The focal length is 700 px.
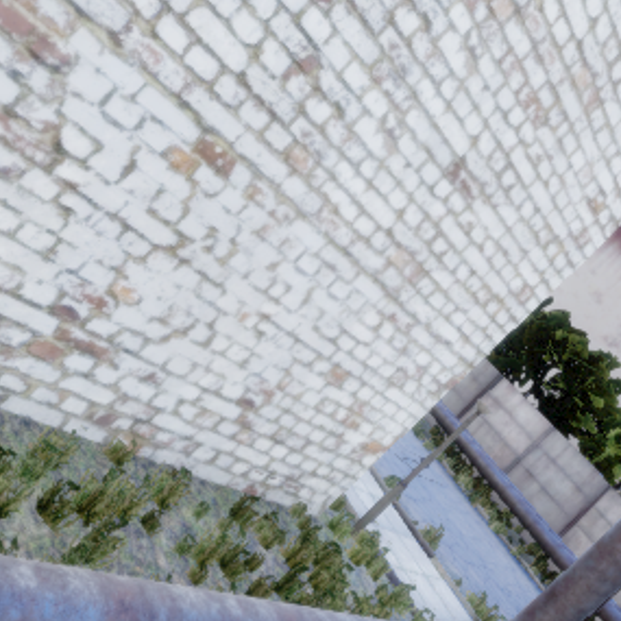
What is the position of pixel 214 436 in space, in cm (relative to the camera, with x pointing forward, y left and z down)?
(960, 129, 162)

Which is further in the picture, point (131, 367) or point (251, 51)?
point (131, 367)

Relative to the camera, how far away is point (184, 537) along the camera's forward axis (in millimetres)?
8592

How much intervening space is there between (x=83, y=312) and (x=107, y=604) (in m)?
3.33

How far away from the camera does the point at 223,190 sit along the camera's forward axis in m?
7.05

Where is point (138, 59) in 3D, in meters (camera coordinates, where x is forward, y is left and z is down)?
(5.71, 1.48, -2.16)

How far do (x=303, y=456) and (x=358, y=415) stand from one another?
1.03m

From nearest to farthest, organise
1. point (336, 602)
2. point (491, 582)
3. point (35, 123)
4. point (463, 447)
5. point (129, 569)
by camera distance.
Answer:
1. point (35, 123)
2. point (129, 569)
3. point (336, 602)
4. point (491, 582)
5. point (463, 447)

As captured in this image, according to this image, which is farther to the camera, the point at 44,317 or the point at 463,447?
the point at 463,447

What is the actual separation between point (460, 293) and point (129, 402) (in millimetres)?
4950

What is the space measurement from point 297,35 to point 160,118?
1518 millimetres

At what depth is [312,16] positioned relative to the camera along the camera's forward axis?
6248 mm

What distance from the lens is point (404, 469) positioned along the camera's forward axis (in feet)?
67.6

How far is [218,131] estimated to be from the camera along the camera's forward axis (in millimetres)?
6568

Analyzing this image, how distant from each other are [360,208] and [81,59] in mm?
3778

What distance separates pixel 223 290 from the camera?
796cm

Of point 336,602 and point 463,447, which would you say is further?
point 463,447

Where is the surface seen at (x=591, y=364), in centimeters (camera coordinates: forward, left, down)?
(3188, -1241, 219)

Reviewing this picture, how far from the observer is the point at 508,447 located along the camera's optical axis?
28930 millimetres

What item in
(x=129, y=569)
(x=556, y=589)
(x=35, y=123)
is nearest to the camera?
(x=35, y=123)

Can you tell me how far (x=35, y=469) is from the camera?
6.86 meters

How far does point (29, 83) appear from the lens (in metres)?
5.40

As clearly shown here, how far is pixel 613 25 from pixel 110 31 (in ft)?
20.6
